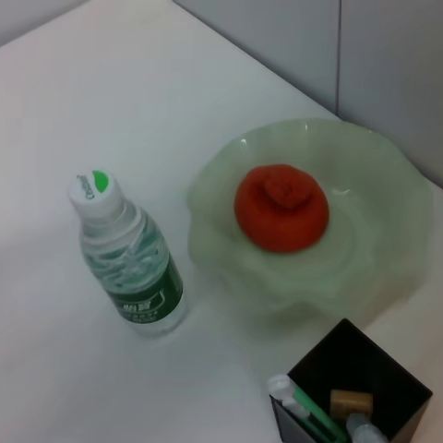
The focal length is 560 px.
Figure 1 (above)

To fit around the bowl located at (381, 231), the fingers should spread 21.9cm.
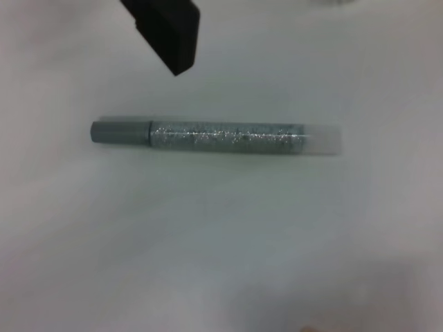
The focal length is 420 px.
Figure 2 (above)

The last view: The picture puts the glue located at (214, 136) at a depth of 22.2cm.
